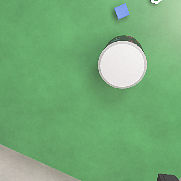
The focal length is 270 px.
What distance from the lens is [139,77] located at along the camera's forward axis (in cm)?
41.3

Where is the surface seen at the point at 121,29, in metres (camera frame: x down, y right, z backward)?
(-0.112, 0.057, -0.504)

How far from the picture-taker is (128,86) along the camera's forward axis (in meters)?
0.42

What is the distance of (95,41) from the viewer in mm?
516

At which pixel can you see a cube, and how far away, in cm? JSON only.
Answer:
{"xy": [121, 11], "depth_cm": 47.5}

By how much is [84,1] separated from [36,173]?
2.036 feet

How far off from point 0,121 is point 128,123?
0.910ft

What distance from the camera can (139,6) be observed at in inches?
19.26

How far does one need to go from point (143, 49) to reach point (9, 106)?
0.30 m

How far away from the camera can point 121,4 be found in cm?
47.2

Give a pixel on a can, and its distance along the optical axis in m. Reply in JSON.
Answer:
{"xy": [122, 62], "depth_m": 0.410}

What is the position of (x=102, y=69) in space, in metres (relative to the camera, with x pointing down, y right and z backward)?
(-0.033, 0.019, -0.417)

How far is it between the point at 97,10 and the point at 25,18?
0.457ft

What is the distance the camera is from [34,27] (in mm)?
524

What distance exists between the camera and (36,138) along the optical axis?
0.59 meters

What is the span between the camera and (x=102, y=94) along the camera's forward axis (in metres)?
0.54
